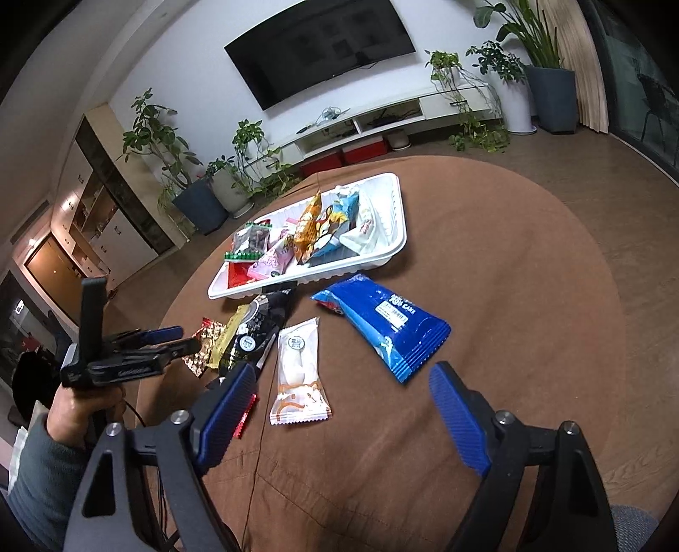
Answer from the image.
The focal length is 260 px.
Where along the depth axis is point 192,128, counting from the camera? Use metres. 1.807m.
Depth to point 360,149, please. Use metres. 1.840m.
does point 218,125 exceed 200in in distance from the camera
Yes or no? No.
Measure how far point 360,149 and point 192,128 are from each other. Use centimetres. 162.2cm.
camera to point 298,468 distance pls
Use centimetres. 15.9cm.
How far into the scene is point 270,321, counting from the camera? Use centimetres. 25.9cm.
